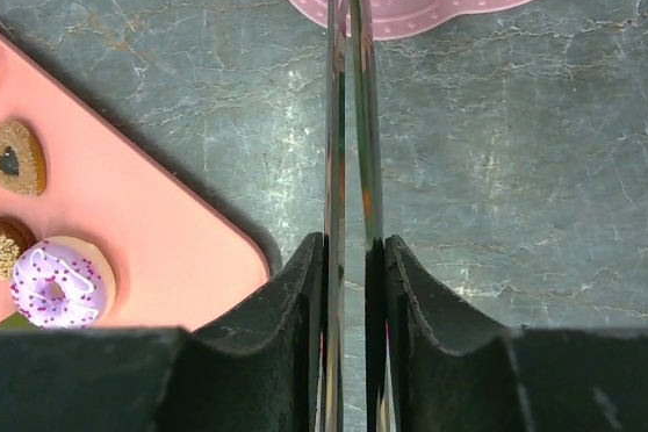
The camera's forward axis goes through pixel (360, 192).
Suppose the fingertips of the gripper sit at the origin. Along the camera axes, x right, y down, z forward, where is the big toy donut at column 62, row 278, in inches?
(-7.6, 1.5, 5.8)
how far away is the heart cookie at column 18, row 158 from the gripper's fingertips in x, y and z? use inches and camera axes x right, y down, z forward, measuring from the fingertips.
(-9.1, -1.6, 6.1)
